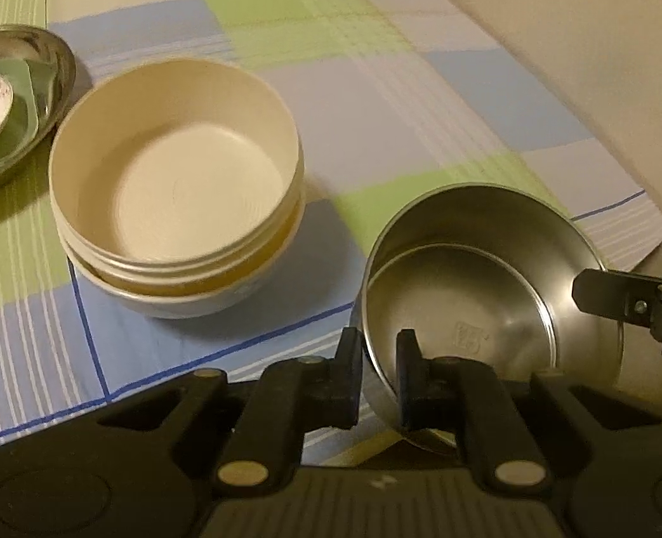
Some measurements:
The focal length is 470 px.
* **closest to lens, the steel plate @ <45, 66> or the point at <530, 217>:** The point at <530, 217>.
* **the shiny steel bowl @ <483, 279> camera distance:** 21 centimetres.
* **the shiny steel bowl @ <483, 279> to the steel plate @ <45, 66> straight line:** 36 centimetres.
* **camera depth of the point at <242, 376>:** 24 centimetres.
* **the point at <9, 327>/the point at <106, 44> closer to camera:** The point at <9, 327>.
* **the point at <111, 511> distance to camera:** 5 centimetres.
